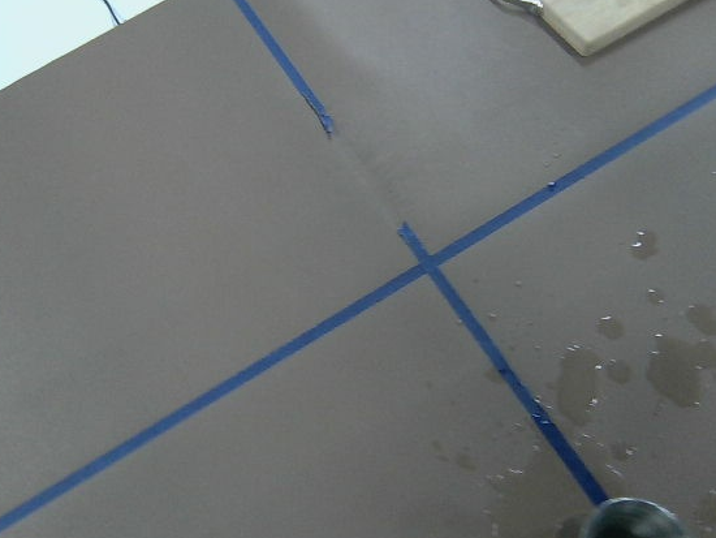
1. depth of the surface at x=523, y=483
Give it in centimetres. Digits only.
38.8
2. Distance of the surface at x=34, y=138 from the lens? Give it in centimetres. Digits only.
58.6
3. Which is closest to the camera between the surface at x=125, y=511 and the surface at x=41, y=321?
surface at x=125, y=511
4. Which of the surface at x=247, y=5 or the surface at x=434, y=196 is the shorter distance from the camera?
surface at x=434, y=196
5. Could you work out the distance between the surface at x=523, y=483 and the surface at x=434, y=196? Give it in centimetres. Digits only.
22.2
